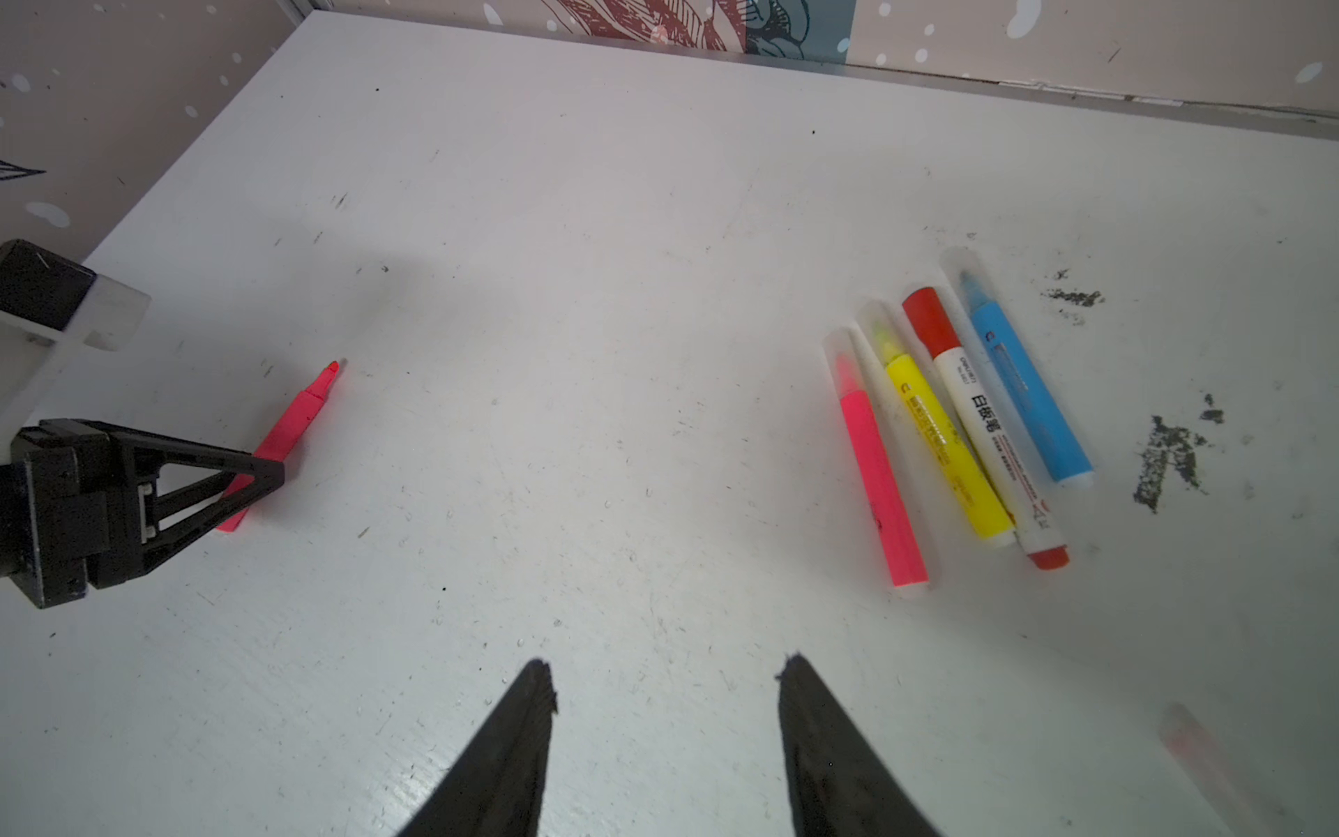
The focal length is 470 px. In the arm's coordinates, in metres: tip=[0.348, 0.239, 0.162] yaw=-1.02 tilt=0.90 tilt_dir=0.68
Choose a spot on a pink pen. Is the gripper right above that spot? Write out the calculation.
Pink pen: at (904, 559)
Where the gripper would land: (714, 655)
Gap right in the picture ≈ 0.091 m
Gap up in the picture ≈ 0.037 m
Picture right, in the arm's axes = (cos(yaw), sin(yaw)) = (cos(-1.02), sin(-1.02)) = (0.523, -0.852)
Picture up, in the arm's axes = (-sin(yaw), cos(yaw)) = (0.852, 0.523)
Move = gap right × picture right + gap up × picture up = 0.091 × (0.523, -0.852) + 0.037 × (0.852, 0.523) = (0.079, -0.058) m
Target = tip + move = (0.348, 0.239) + (0.079, -0.058) = (0.427, 0.181) m
Distance to move = √(0.079² + (-0.058)²) = 0.098 m
Lined up (within 0.02 m)? 0.098 ≥ 0.02, so no
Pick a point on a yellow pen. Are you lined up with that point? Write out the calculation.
Yellow pen: at (969, 483)
Where the gripper would land: (714, 655)
Gap right in the picture ≈ 0.128 m
Gap up in the picture ≈ 0.068 m
Picture right, in the arm's axes = (cos(yaw), sin(yaw)) = (cos(-1.02), sin(-1.02)) = (0.523, -0.852)
Picture up, in the arm's axes = (-sin(yaw), cos(yaw)) = (0.852, 0.523)
Move = gap right × picture right + gap up × picture up = 0.128 × (0.523, -0.852) + 0.068 × (0.852, 0.523) = (0.125, -0.073) m
Target = tip + move = (0.348, 0.239) + (0.125, -0.073) = (0.473, 0.166) m
Distance to move = √(0.125² + (-0.073)²) = 0.145 m
Lined up (within 0.02 m)? 0.145 ≥ 0.02, so no
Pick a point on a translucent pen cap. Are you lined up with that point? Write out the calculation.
Translucent pen cap: at (876, 323)
Where the gripper would land: (714, 655)
Gap right in the picture ≈ 0.102 m
Gap up in the picture ≈ 0.159 m
Picture right, in the arm's axes = (cos(yaw), sin(yaw)) = (cos(-1.02), sin(-1.02)) = (0.523, -0.852)
Picture up, in the arm's axes = (-sin(yaw), cos(yaw)) = (0.852, 0.523)
Move = gap right × picture right + gap up × picture up = 0.102 × (0.523, -0.852) + 0.159 × (0.852, 0.523) = (0.189, -0.004) m
Target = tip + move = (0.348, 0.239) + (0.189, -0.004) = (0.537, 0.235) m
Distance to move = √(0.189² + (-0.004)²) = 0.189 m
Lined up (within 0.02 m)? 0.189 ≥ 0.02, so no
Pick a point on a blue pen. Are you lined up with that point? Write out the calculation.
Blue pen: at (1048, 428)
Where the gripper would land: (714, 655)
Gap right in the picture ≈ 0.169 m
Gap up in the picture ≈ 0.092 m
Picture right, in the arm's axes = (cos(yaw), sin(yaw)) = (cos(-1.02), sin(-1.02)) = (0.523, -0.852)
Picture up, in the arm's axes = (-sin(yaw), cos(yaw)) = (0.852, 0.523)
Move = gap right × picture right + gap up × picture up = 0.169 × (0.523, -0.852) + 0.092 × (0.852, 0.523) = (0.167, -0.096) m
Target = tip + move = (0.348, 0.239) + (0.167, -0.096) = (0.515, 0.143) m
Distance to move = √(0.167² + (-0.096)²) = 0.193 m
Lined up (within 0.02 m)? 0.193 ≥ 0.02, so no
